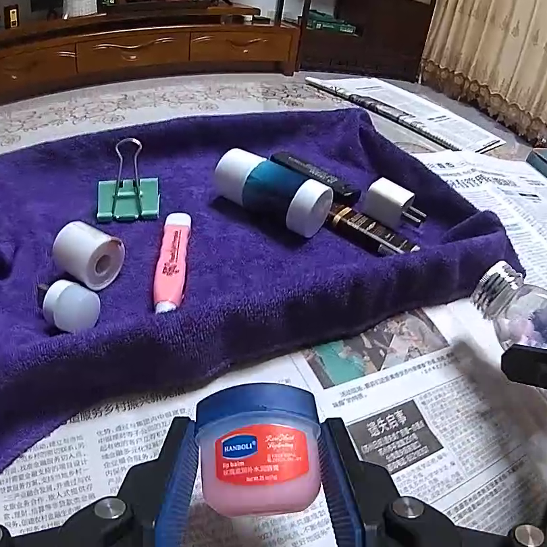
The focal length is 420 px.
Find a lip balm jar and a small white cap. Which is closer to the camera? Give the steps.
Lip balm jar: at (257, 433), depth ≈ 10.8 cm
Small white cap: at (310, 207), depth ≈ 24.3 cm
Comparison: 10.8 < 24.3
Closer: lip balm jar
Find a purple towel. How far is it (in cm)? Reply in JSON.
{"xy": [265, 292], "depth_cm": 18.3}
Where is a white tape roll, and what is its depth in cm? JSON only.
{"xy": [92, 256], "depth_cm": 20.1}
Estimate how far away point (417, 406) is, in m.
0.195
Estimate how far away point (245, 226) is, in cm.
26.8
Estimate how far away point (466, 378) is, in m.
0.211
